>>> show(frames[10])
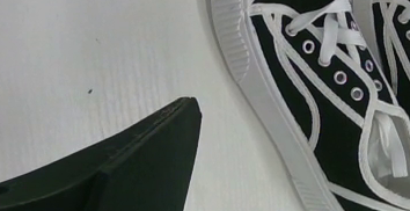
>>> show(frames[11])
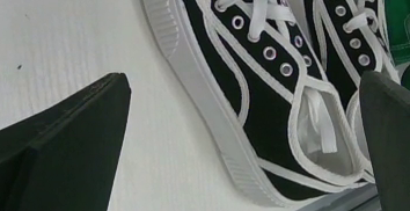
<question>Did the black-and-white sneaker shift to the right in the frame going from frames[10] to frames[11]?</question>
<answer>no</answer>
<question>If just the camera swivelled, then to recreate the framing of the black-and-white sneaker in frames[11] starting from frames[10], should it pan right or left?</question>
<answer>right</answer>
